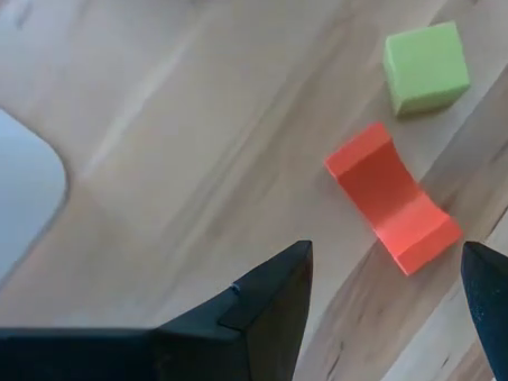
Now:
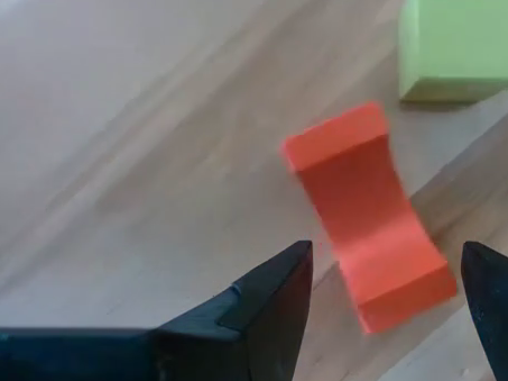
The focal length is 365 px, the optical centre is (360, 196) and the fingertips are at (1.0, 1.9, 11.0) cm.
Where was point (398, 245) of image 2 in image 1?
[415, 215]
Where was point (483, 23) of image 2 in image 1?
[437, 54]
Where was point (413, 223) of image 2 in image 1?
[424, 199]
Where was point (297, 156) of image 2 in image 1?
[336, 168]
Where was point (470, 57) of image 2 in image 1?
[433, 79]
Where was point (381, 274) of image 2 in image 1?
[408, 236]
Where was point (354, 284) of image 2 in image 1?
[390, 247]
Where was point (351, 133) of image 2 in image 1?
[367, 145]
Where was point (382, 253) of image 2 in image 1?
[406, 222]
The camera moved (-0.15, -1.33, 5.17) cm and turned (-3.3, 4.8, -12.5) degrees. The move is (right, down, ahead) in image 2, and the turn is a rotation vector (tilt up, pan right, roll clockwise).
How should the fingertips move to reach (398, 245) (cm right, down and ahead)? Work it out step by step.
Same point in image 1: (415, 215)
Lens distortion: small
Without the rotation = (415, 215) rotated by (3.3, -4.8, 12.5) degrees = (381, 202)
Disparity in y = 202 − 245 = -43 px
Pixels from centre = 202 − 196 = 6 px
Depth = (focal length × move down − pixels from centre × move ahead) / disparity = (365 × (-1.33) − 6 × 5.17) / (-43) = (-485.45 − 31.02) / (-43) = -516.47 / (-43) = 12.0 cm
Right of the camera = (x − centre x) × depth / focal length = (398 − 360) × 12.0 / 365 = 1.2 cm
Down from the camera = (y − centre y) × depth / focal length = (245 − 196) × 12.0 / 365 = 1.6 cm
From the fingertips = (right, down, depth) − fingertips = (1.2, 1.6, 12.0) − (1.0, 1.9, 11.0) = (0.2, -0.3, 1.0) cm
Between the fingers? maybe
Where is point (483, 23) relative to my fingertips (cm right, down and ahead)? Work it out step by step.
Same point in image 1: (437, 54)
Lens distortion: small
Without the rotation = (437, 54) rotated by (3.3, -4.8, 12.5) degrees = (438, 49)
Disparity in x = 438 − 483 = -45 px
Pixels from centre = 438 − 360 = 78 px
Depth = (focal length × move right − pixels from centre × move ahead) / disparity = (365 × (-0.15) − 78 × 5.17) / (-45) = (-54.75 − 403.26) / (-45) = -458.01 / (-45) = 10.2 cm
Right of the camera = (x − centre x) × depth / focal length = (483 − 360) × 10.2 / 365 = 3.4 cm
Down from the camera = (y − centre y) × depth / focal length = (23 − 196) × 10.2 / 365 = -4.8 cm
From the fingertips = (right, down, depth) − fingertips = (3.4, -4.8, 10.2) − (1.0, 1.9, 11.0) = (2.4, -6.7, -0.8) cm
Between the fingers? no
